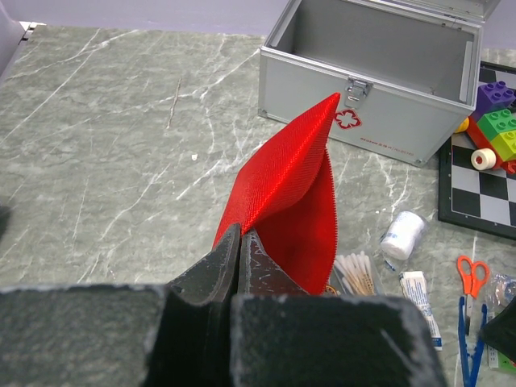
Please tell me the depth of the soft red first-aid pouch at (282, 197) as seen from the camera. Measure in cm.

15.2 centimetres

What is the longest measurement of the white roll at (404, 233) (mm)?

58 millimetres

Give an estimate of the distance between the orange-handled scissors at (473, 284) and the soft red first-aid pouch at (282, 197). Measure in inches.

13.4 inches

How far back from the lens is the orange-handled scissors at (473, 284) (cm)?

36.7 centimetres

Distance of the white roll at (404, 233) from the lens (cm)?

36.7 centimetres

